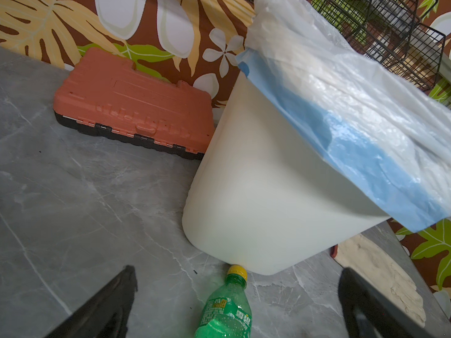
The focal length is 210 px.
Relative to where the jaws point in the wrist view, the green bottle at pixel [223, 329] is 160 mm down.
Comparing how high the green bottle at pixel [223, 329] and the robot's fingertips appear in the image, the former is lower.
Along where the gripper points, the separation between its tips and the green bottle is 63 mm.
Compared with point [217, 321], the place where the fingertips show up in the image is higher.
